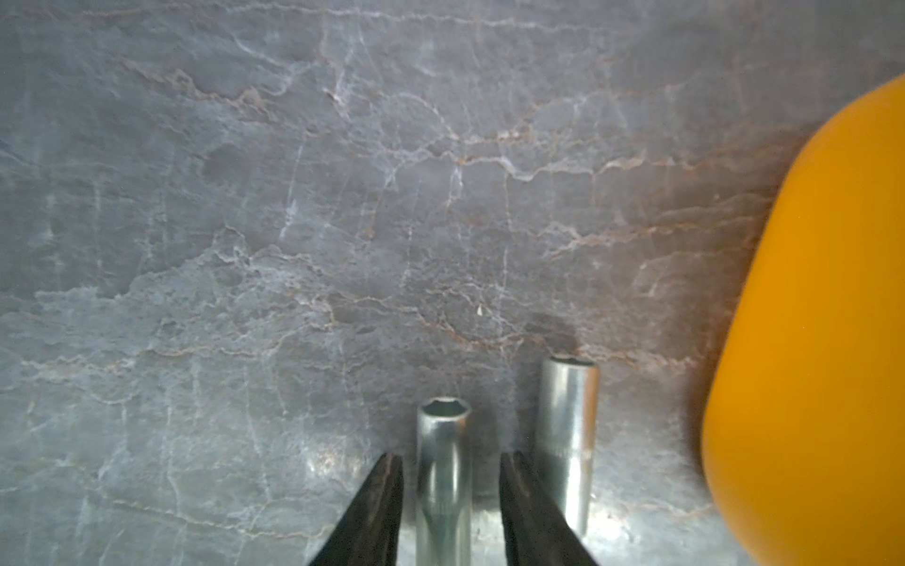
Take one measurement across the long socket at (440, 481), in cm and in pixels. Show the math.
Physical size ≈ 1.6 cm
Edge pixels: (416, 481), (471, 481)
Size in pixels = 471 - 416 = 55 px
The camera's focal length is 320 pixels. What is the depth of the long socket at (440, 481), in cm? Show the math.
Depth = focal length · physical size / size in pixels = 320 · 1.6 / 55 = 9.3 cm
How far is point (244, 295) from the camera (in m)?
0.10
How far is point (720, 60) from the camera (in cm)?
10.2
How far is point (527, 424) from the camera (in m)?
0.10
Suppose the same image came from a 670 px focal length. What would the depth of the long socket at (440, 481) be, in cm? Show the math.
Depth = focal length · physical size / size in pixels = 670 · 1.6 / 55 = 19.5 cm
